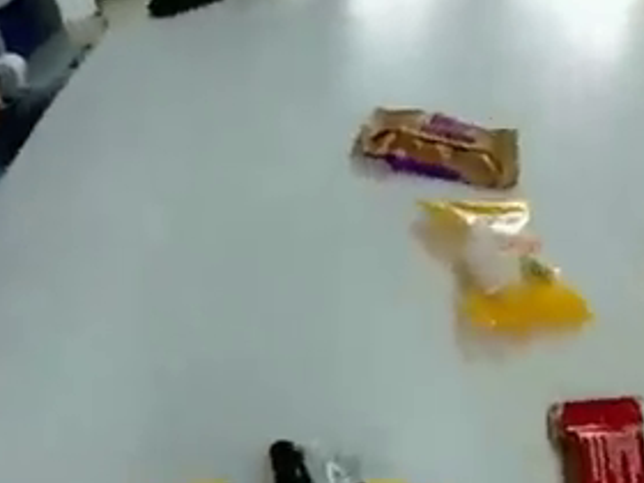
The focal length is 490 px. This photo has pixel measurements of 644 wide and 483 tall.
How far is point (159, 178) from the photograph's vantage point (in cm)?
26.5

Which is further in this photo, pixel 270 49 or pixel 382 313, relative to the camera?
pixel 270 49

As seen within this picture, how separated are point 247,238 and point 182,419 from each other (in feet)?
0.30

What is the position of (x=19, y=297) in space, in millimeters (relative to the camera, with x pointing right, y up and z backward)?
(-151, -27, -209)

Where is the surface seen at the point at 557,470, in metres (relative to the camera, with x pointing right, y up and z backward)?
(0.077, -0.073, -0.131)

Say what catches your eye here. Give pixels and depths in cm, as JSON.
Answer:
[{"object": "white table", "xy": [194, 217], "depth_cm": 23.7}, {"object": "brown packet", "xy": [435, 148], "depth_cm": 23.3}, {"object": "yellow packet", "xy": [516, 281], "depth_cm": 16.9}]

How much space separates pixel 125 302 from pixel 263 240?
6.8 centimetres

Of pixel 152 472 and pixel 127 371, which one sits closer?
pixel 152 472

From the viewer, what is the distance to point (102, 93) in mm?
372

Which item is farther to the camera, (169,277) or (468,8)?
(468,8)

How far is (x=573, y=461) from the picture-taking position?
12.7 centimetres

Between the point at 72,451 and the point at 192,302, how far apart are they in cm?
7.9

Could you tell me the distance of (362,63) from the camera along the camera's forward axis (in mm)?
345

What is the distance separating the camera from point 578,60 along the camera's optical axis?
334 millimetres

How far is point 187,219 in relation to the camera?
236 mm

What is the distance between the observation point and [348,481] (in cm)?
13.8

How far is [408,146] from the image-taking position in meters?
0.24

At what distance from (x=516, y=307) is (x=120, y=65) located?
1.339ft
